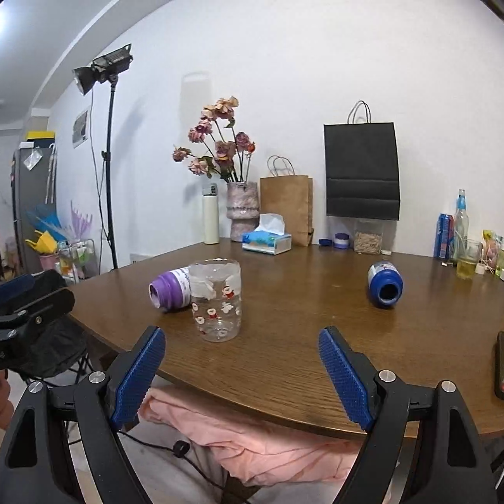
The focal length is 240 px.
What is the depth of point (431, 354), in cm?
21.3
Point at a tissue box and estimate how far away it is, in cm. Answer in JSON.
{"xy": [264, 242], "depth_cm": 73.3}
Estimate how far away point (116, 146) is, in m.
1.35
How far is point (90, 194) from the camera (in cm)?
163.9
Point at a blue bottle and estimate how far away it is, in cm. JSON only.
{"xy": [384, 278], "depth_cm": 34.0}
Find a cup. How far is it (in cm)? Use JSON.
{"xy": [214, 278], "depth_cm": 26.2}
